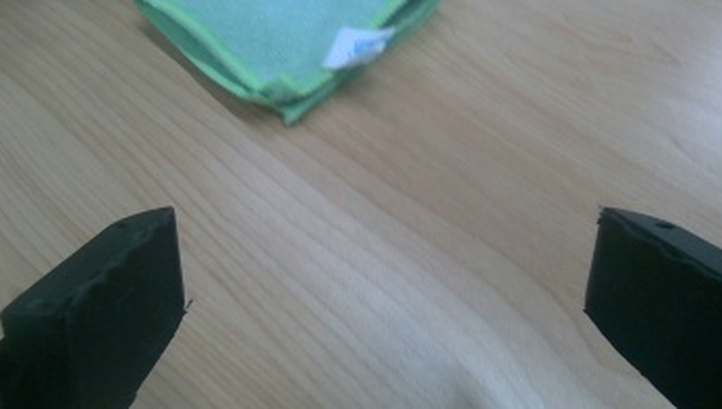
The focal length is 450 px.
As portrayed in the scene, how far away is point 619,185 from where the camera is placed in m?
0.191

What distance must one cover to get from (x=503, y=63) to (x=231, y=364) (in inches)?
7.43

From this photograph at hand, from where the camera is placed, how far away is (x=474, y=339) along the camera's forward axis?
159 millimetres

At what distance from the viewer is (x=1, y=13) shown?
258 mm

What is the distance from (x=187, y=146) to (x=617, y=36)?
22.6 cm

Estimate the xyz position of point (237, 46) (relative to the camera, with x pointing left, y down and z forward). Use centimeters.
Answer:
(5.9, -7.5, 21.1)

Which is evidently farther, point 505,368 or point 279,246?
point 279,246

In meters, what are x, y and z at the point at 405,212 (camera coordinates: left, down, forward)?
(-0.018, 0.003, 0.185)

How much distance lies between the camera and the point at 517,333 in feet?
0.524

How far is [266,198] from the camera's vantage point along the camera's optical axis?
18.9cm

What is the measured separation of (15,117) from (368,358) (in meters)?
0.207

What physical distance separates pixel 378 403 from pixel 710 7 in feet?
0.902

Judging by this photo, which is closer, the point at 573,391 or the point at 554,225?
the point at 573,391

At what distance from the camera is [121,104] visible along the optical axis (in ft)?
0.714

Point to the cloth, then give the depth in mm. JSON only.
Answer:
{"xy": [289, 17], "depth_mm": 219}

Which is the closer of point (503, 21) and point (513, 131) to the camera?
point (513, 131)

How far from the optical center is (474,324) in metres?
0.161

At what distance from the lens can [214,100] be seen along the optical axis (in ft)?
0.717
